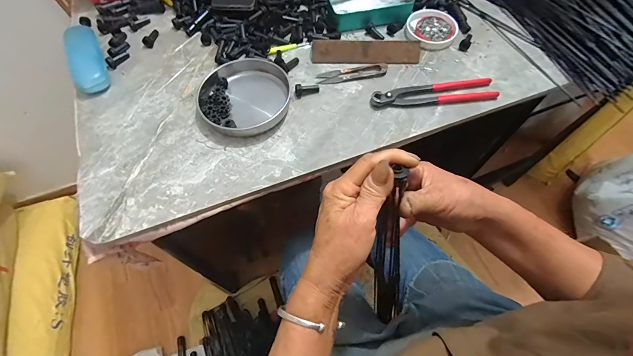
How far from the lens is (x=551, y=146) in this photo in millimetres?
1173

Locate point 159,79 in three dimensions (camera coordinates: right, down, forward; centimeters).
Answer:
(-26.4, -16.6, 52.6)

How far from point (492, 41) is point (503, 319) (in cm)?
48.3

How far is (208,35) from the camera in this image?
0.565 m

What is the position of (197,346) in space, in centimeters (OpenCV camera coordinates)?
(-38.5, 54.5, 101.1)

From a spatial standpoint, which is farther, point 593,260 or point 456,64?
point 456,64

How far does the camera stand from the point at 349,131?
1.543ft

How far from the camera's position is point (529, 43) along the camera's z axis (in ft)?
1.874

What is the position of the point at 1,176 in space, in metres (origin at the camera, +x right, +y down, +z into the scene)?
(-0.966, -0.005, 0.956)

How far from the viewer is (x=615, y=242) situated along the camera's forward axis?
3.677 ft

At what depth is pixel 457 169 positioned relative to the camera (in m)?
0.989

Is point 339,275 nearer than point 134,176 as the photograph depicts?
Yes

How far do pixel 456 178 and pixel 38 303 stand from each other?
1230 millimetres

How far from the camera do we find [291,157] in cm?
44.9

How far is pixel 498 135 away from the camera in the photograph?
84.1cm

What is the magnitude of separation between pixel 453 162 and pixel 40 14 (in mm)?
1255

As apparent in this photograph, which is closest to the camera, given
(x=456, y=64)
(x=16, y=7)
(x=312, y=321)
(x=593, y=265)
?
(x=312, y=321)

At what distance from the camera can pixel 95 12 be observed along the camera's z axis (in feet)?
1.998

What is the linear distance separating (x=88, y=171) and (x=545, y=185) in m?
1.631

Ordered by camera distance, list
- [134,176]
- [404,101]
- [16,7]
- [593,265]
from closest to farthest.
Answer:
[593,265] → [134,176] → [404,101] → [16,7]

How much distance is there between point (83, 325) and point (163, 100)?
0.951 metres

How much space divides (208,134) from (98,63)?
0.246 m

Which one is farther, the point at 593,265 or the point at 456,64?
the point at 456,64
